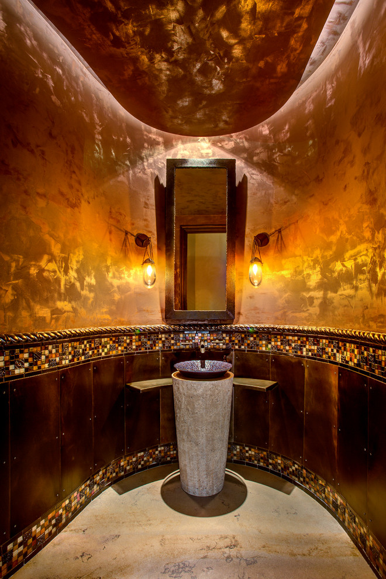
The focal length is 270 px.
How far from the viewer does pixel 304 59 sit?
6.75 feet

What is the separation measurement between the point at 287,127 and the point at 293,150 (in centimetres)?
26

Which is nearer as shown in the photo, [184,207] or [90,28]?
[90,28]

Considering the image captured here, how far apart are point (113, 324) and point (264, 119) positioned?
2.54 metres

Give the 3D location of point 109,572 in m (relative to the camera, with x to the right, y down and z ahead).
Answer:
(-0.47, 1.60, 1.53)

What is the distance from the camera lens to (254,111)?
103 inches

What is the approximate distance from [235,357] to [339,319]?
3.48ft

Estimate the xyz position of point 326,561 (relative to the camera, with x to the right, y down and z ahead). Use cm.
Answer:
(79, 161, 160)

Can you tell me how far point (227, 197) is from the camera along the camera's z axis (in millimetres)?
2773

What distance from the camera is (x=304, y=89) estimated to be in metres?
2.47

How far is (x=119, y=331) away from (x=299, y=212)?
1982 mm

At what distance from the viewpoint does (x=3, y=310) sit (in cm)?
156

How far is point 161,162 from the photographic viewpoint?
2.91 metres

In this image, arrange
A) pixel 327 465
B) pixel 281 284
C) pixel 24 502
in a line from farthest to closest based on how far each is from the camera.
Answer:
pixel 281 284 → pixel 327 465 → pixel 24 502

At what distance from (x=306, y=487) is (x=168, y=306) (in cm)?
195

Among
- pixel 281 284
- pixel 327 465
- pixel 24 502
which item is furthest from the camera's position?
pixel 281 284

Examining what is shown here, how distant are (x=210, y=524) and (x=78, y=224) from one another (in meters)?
2.42

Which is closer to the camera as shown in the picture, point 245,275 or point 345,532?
point 345,532

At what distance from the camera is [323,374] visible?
214cm

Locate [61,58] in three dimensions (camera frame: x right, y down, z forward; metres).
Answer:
(-0.98, -1.73, 2.03)

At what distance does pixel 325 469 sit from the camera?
81.1 inches

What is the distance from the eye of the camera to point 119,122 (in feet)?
8.60
